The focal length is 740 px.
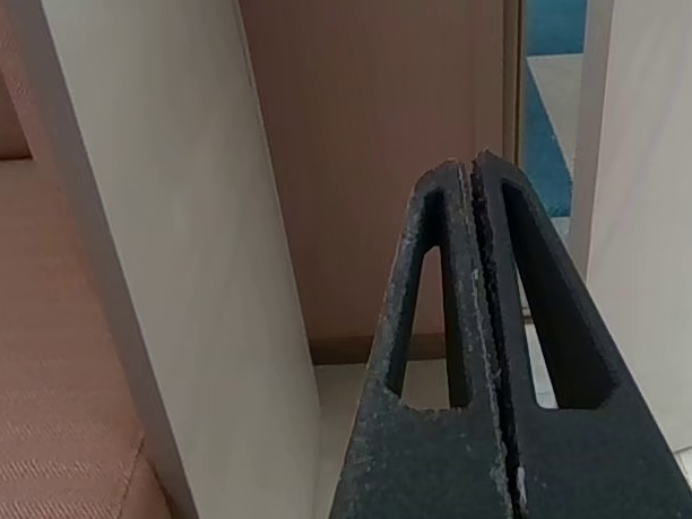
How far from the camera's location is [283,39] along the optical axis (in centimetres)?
79.8

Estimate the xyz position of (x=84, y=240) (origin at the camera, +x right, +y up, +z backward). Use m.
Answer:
(-0.151, 0.012, -0.439)

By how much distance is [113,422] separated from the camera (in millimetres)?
535

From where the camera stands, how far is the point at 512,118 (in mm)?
848

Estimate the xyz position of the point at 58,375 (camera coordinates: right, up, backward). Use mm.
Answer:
(-215, -87, -575)

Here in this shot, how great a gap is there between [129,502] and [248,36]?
499 mm

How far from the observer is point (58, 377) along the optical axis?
1.887 feet

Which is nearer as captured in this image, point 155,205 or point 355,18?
point 155,205

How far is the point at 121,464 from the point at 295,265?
52.0cm

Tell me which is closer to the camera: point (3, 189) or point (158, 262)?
point (158, 262)

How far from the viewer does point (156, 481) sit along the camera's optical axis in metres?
0.524

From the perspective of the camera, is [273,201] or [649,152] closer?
[649,152]

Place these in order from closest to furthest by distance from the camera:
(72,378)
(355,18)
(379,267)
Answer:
(72,378), (355,18), (379,267)

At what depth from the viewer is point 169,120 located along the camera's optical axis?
54.5 centimetres

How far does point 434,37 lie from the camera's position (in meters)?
0.815

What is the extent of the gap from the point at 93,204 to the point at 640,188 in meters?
0.475

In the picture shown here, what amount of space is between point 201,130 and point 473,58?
0.367 metres

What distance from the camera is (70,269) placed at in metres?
0.683

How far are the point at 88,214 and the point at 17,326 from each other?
0.796 feet

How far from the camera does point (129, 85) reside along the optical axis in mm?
475

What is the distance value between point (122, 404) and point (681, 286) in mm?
548

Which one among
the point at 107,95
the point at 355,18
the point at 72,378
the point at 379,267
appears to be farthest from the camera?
the point at 379,267

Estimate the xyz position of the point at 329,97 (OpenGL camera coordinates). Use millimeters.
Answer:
(-18, 189, -849)
